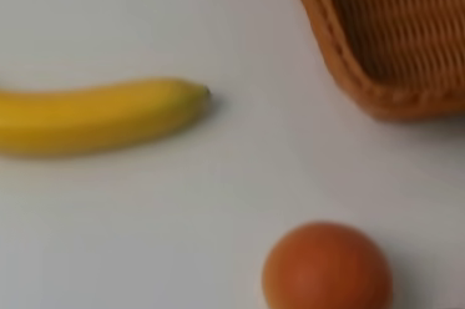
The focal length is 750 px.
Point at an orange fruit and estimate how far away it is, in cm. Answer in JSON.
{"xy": [327, 282], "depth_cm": 37.2}
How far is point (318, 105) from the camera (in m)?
0.472
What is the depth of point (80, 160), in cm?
45.5
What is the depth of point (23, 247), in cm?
43.0
